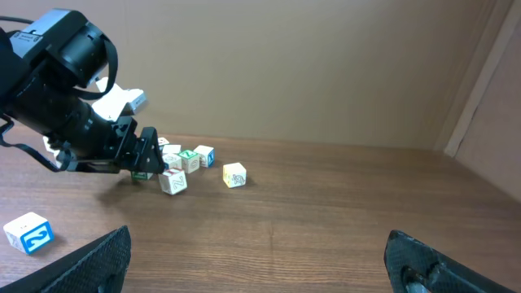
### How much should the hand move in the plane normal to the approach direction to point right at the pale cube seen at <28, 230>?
The alignment correction needed for the pale cube seen at <28, 230> in the gripper frame is 25.5 centimetres to the left and 13.4 centimetres down.

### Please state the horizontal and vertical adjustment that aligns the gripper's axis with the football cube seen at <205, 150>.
It's 10.0 centimetres to the left and 14.2 centimetres down.

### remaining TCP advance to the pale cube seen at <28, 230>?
15.0 centimetres along the approach axis.

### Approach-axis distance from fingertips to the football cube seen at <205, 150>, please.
Approx. 37.2 centimetres.

